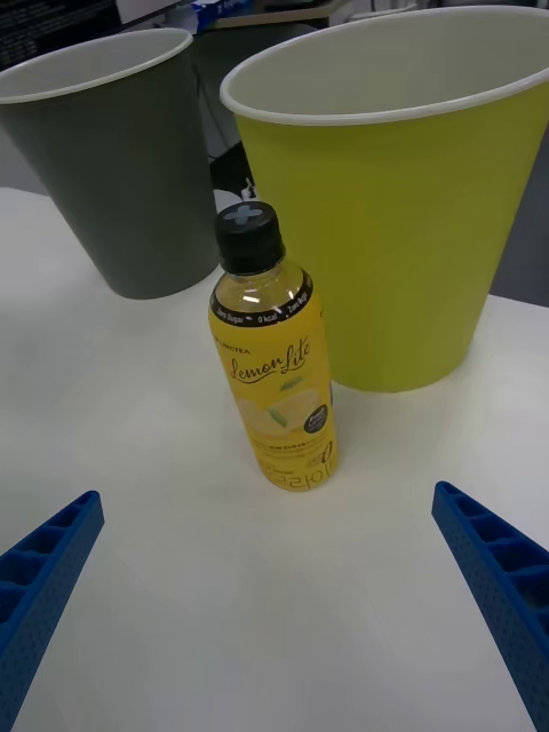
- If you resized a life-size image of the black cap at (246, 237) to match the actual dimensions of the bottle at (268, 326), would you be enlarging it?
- Yes
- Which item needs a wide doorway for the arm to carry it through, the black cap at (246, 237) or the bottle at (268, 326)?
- The bottle
